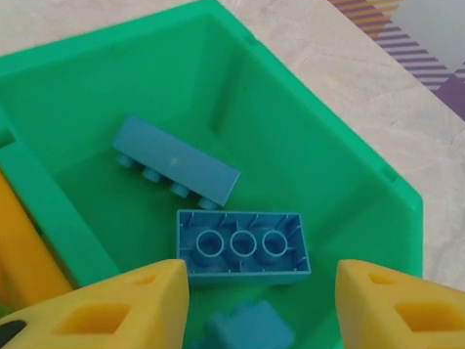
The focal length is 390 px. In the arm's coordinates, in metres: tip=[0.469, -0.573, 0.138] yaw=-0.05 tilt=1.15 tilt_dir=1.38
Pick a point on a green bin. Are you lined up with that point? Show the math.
Green bin: pixel (294, 135)
Spot straight below the gripper: (207, 339)
Offset right in the image ≈ 0.031 m
Offset up in the image ≈ 0.085 m
Image right, in the arm's axes = (cos(yaw), sin(yaw)) = (cos(-0.05), sin(-0.05)) = (0.999, -0.050)
Image up, in the arm's axes = (-sin(yaw), cos(yaw)) = (0.050, 0.999)
Move = offset right × image right + offset up × image up = 0.031 × (0.999, -0.050) + 0.085 × (0.050, 0.999) = (0.035, 0.083) m
Goal = tip + move = (0.469, -0.573) + (0.035, 0.083) = (0.504, -0.490) m
Length of the move = √(0.035² + 0.083²) = 0.090 m
Lined up (within 0.02 m)? 0.090 ≥ 0.02, so no
